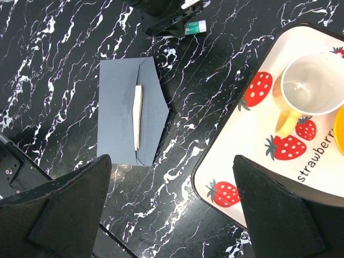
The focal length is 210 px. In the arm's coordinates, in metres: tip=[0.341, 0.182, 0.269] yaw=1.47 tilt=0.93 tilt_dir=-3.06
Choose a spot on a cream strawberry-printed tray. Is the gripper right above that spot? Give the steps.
Cream strawberry-printed tray: at (233, 139)
Where the gripper would land: (206, 145)
Error right in the picture ≈ 0.050 m
Error up in the picture ≈ 0.012 m
Picture right, in the arm's axes = (cos(yaw), sin(yaw)) = (cos(1.47), sin(1.47)) = (0.101, 0.995)
Picture up, in the arm's axes = (-sin(yaw), cos(yaw)) = (-0.995, 0.101)
Move = error right * picture right + error up * picture up = 0.050 * (0.101, 0.995) + 0.012 * (-0.995, 0.101) = (-0.007, 0.051) m
Target = tip + move = (0.341, 0.182) + (-0.007, 0.051) = (0.334, 0.233) m
Length of the move = sqrt((-0.007)^2 + 0.051^2) = 0.051 m
Lined up (within 0.02 m)? 0.051 >= 0.02, so no
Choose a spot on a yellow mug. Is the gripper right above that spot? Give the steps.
Yellow mug: at (309, 86)
Where the gripper would land: (206, 145)
Error right in the picture ≈ 0.170 m
Error up in the picture ≈ 0.097 m
Picture right, in the arm's axes = (cos(yaw), sin(yaw)) = (cos(1.47), sin(1.47)) = (0.101, 0.995)
Picture up, in the arm's axes = (-sin(yaw), cos(yaw)) = (-0.995, 0.101)
Move = error right * picture right + error up * picture up = 0.170 * (0.101, 0.995) + 0.097 * (-0.995, 0.101) = (-0.079, 0.179) m
Target = tip + move = (0.341, 0.182) + (-0.079, 0.179) = (0.262, 0.361) m
Length of the move = sqrt((-0.079)^2 + 0.179^2) = 0.196 m
Lined up (within 0.02 m)? 0.196 >= 0.02, so no
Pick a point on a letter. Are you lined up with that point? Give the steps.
Letter: at (138, 116)
Where the gripper would land: (206, 145)
Error right in the picture ≈ -0.136 m
Error up in the picture ≈ 0.061 m
Picture right, in the arm's axes = (cos(yaw), sin(yaw)) = (cos(1.47), sin(1.47)) = (0.101, 0.995)
Picture up, in the arm's axes = (-sin(yaw), cos(yaw)) = (-0.995, 0.101)
Move = error right * picture right + error up * picture up = -0.136 * (0.101, 0.995) + 0.061 * (-0.995, 0.101) = (-0.074, -0.129) m
Target = tip + move = (0.341, 0.182) + (-0.074, -0.129) = (0.267, 0.053) m
Length of the move = sqrt((-0.074)^2 + (-0.129)^2) = 0.149 m
Lined up (within 0.02 m)? 0.149 >= 0.02, so no
